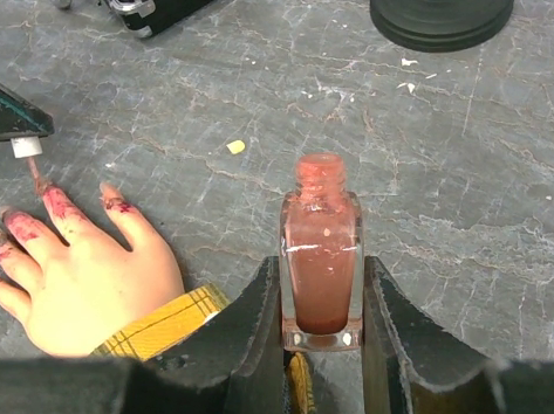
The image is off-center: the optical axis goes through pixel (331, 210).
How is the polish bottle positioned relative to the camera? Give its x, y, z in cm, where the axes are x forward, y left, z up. 11.7, 0.2, -0.9
